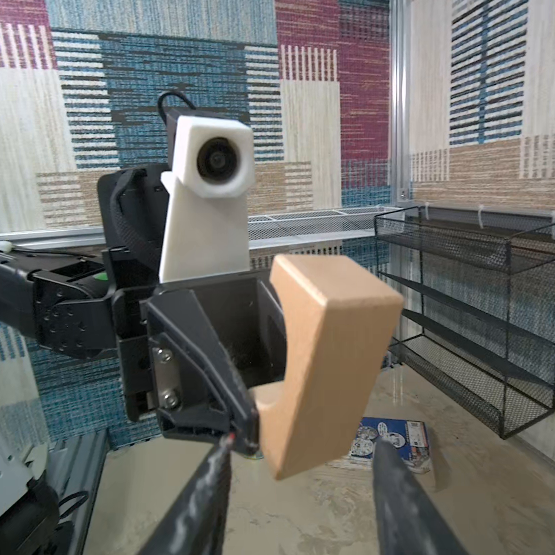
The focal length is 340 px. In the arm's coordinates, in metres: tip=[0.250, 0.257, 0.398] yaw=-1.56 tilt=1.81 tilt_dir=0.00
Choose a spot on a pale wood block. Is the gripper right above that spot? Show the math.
Pale wood block: at (339, 305)
Spot straight below the gripper: (299, 462)
Gap right in the image: about 0.012 m
Gap up in the image: about 0.001 m
Image right, in the arm's axes = (cos(yaw), sin(yaw)) = (cos(-1.56), sin(-1.56)) = (0.011, -1.000)
Image up, in the arm's axes = (-sin(yaw), cos(yaw)) = (1.000, 0.011)
Move = gap right * image right + gap up * image up = 0.012 * (0.011, -1.000) + 0.001 * (1.000, 0.011) = (0.001, -0.012) m
Target = tip + move = (0.250, 0.257) + (0.001, -0.012) = (0.251, 0.245) m
Length of the move = sqrt(0.001^2 + (-0.012)^2) = 0.012 m
Lined up (within 0.02 m)? 0.012 < 0.02, so yes
